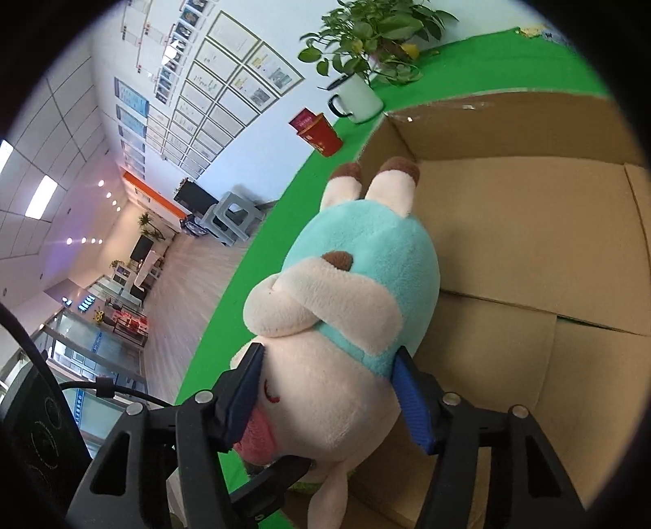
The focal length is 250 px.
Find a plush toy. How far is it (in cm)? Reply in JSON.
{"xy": [353, 292], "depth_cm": 10.2}
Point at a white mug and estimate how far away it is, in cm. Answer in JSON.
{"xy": [360, 103], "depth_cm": 43.9}
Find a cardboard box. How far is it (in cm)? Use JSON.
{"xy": [532, 202], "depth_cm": 15.3}
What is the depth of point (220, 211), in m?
2.443
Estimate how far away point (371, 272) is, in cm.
11.4
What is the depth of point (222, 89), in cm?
115.0
